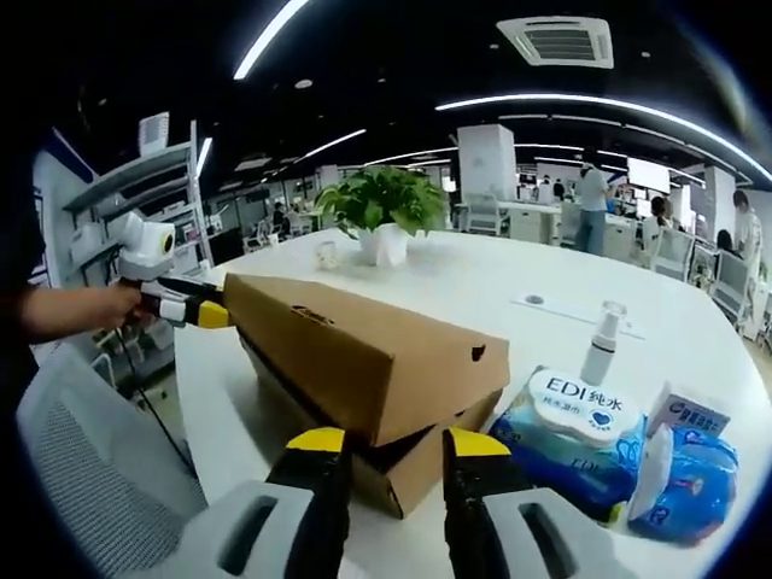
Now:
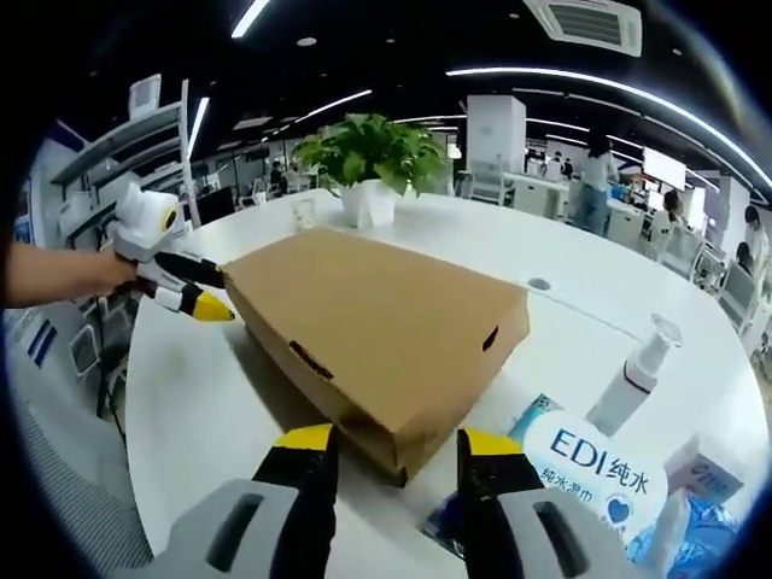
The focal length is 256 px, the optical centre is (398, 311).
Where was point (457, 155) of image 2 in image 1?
[452, 187]
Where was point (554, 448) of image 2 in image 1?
[549, 387]
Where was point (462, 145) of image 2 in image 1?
[456, 177]
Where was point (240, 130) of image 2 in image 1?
[241, 171]
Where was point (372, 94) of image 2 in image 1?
[366, 133]
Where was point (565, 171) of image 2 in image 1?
[556, 193]
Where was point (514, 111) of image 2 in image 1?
[502, 139]
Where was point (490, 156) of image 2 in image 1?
[484, 186]
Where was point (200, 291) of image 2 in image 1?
moved
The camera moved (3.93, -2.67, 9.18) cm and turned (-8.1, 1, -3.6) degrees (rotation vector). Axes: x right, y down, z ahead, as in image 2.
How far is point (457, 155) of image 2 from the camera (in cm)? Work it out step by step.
Match in image 1: (452, 187)
Lens distortion: too large to triangulate
Estimated depth ≈ 473.6 cm
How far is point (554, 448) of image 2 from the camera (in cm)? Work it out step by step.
Match in image 1: (549, 387)
Lens distortion: too large to triangulate
Estimated depth ≈ 10.3 cm
